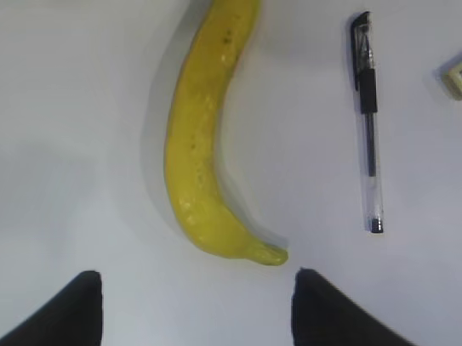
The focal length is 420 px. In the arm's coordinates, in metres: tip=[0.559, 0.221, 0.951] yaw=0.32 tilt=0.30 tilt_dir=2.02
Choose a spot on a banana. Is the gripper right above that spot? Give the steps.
Banana: pixel (209, 224)
Going straight down, the gripper lands at: (203, 223)
Offset right in the image ≈ 0.003 m
Offset up in the image ≈ -0.001 m
Image right, in the arm's axes = (cos(yaw), sin(yaw)) = (cos(0.32), sin(0.32)) = (0.949, 0.315)
Image up, in the arm's axes = (-sin(yaw), cos(yaw)) = (-0.315, 0.949)
Move = offset right × image right + offset up × image up = 0.003 × (0.949, 0.315) + (-0.001) × (-0.315, 0.949) = (0.003, 0.000) m
Goal = tip + move = (0.559, 0.221) + (0.003, 0.000) = (0.562, 0.221) m
Distance to move = √(0.003² + 0.000²) = 0.003 m
Lined up (within 0.02 m)? 0.003 < 0.02, so yes
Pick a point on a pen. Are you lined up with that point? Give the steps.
Pen: pixel (361, 29)
Going straight down, the gripper lands at: (203, 223)
Offset right in the image ≈ 0.105 m
Offset up in the image ≈ 0.132 m
Image right, in the arm's axes = (cos(yaw), sin(yaw)) = (cos(0.32), sin(0.32)) = (0.949, 0.315)
Image up, in the arm's axes = (-sin(yaw), cos(yaw)) = (-0.315, 0.949)
Move = offset right × image right + offset up × image up = 0.105 × (0.949, 0.315) + 0.132 × (-0.315, 0.949) = (0.058, 0.158) m
Goal = tip + move = (0.559, 0.221) + (0.058, 0.158) = (0.617, 0.379) m
Distance to move = √(0.058² + 0.158²) = 0.168 m
Lined up (within 0.02 m)? 0.168 ≥ 0.02, so no
